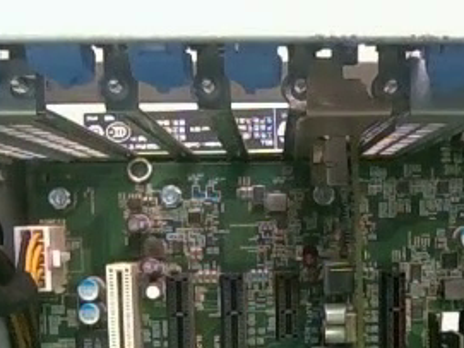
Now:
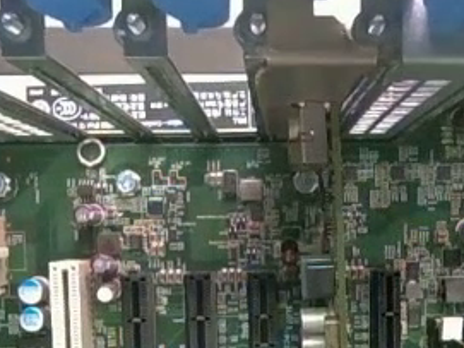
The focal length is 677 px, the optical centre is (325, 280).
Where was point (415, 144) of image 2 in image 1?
[418, 162]
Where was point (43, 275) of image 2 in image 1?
[99, 275]
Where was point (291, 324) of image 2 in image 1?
[311, 318]
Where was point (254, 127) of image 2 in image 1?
[279, 148]
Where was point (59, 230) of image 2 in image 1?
[111, 237]
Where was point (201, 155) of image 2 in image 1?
[233, 172]
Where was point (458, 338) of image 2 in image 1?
[455, 330]
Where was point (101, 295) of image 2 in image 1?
[150, 293]
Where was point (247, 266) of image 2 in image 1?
[273, 268]
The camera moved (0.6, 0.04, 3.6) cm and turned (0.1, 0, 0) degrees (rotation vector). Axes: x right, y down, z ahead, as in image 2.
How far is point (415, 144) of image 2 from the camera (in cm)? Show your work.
Same point in image 1: (418, 162)
Lens distortion: small
Corrected for the turn = (418, 162) rotated by (-0.1, 0, 0) degrees = (418, 163)
Shift in y = 163 − 144 = 19 px
Pixels from centre = 163 − 280 = -117 px
Depth = (focal length × move down − pixels from centre × move ahead) ÷ shift = (677 × 0.04 − (-117) × 3.6) ÷ 19 = (27.08 − (-421.2)) ÷ 19 = 448.28 ÷ 19 = 23.6 cm
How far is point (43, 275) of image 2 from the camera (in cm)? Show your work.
Same point in image 1: (99, 275)
Lens distortion: small
Corrected for the turn = (99, 275) rotated by (-0.1, 0, 0) degrees = (99, 276)
Shift in x = 99 − 43 = 56 px
Pixels from centre = 99 − 325 = -226 px
Depth = (focal length × move right − pixels from centre × move ahead) ÷ shift = (677 × 0.6 − (-226) × 3.6) ÷ 56 = (406.2 − (-813.6)) ÷ 56 = 1219.8 ÷ 56 = 21.8 cm
